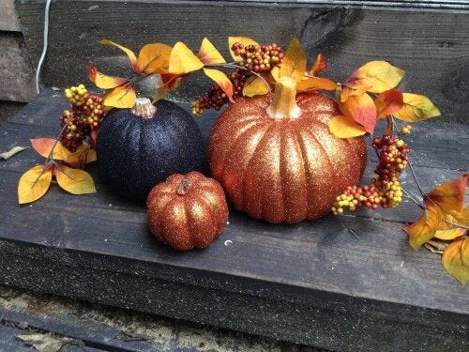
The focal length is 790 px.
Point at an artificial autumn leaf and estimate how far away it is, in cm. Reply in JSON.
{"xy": [375, 77], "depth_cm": 116.6}
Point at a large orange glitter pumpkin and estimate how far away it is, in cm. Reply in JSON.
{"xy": [283, 155], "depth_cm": 114.0}
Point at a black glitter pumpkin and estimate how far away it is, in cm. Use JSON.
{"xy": [147, 146], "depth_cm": 118.5}
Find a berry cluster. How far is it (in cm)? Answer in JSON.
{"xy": [383, 180], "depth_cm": 115.8}
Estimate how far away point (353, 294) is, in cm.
110.7
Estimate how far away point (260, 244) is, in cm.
118.1
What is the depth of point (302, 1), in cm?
145.6
